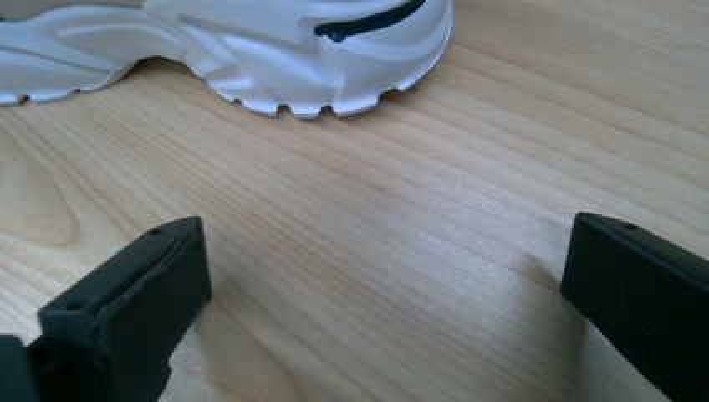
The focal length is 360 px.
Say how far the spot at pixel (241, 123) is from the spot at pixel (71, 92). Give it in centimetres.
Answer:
That's roughly 6.3 cm.
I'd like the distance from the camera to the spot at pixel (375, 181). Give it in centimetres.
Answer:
The camera is 11.1 cm from the spot at pixel (375, 181).
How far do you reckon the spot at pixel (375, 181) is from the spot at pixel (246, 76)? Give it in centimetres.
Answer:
Straight line: 5.1 cm.
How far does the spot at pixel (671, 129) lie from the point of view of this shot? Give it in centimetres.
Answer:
11.9 cm.
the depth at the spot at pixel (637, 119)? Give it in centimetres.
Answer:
That's 12.1 cm.
